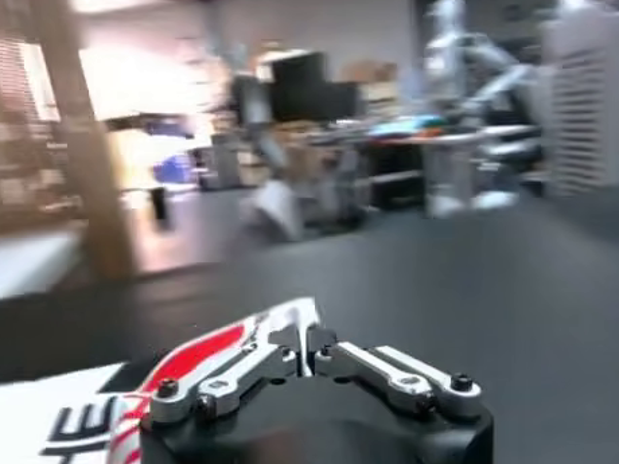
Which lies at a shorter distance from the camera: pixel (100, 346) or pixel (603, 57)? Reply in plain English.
Of pixel (100, 346) and pixel (603, 57), the shallower in depth is pixel (100, 346).
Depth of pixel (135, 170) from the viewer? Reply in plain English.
The z-distance from the camera to pixel (135, 170) is 6.488 m.
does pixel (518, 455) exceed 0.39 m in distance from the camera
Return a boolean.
False
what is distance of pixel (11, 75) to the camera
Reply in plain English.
The distance between the lens and pixel (11, 75) is 1.107 m.
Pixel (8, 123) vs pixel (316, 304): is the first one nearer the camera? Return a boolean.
False
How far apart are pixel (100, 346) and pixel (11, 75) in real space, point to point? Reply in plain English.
The 3D distance between pixel (100, 346) and pixel (11, 75) comes to 1.049 m.
